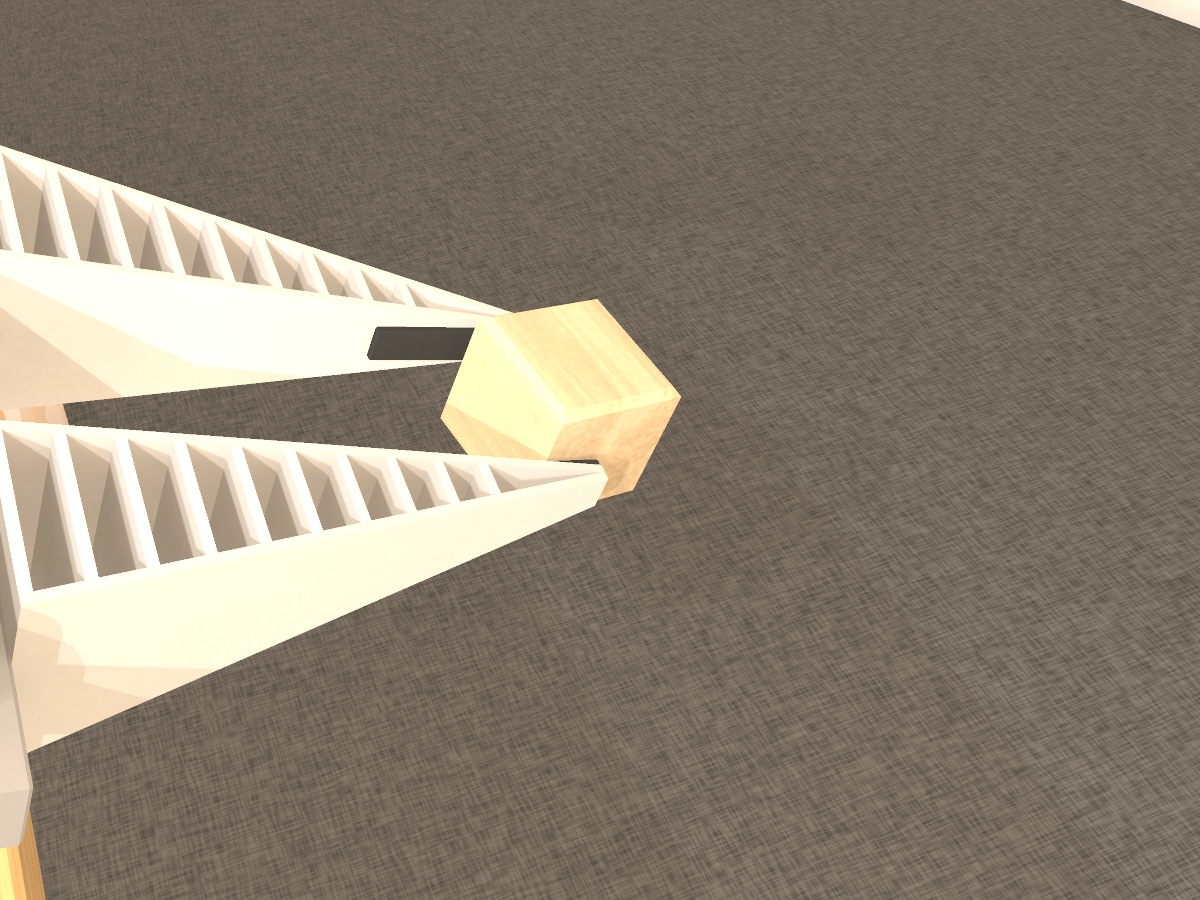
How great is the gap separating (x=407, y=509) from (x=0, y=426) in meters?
0.053

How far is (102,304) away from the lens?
0.217 m

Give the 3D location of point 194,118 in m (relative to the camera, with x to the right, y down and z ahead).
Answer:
(-0.488, -0.399, 1.836)

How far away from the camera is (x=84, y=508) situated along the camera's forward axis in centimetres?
19.7

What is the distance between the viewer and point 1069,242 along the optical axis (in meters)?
1.602

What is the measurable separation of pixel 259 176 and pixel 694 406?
0.635 metres

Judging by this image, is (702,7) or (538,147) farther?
(702,7)

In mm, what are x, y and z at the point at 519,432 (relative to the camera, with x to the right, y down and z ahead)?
(-12, -3, 235)

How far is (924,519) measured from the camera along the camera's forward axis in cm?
128.5

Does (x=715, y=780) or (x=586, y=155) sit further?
(x=586, y=155)

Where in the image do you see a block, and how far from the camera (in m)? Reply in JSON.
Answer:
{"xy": [560, 392], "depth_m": 0.229}

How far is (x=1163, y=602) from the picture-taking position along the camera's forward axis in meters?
1.208

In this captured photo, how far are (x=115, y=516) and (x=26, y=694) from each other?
2.5cm

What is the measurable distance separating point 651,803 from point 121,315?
0.897 meters

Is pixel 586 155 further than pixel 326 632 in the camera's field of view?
Yes

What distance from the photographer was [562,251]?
160.4cm

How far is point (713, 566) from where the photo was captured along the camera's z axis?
1.246 m

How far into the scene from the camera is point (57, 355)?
0.220 m
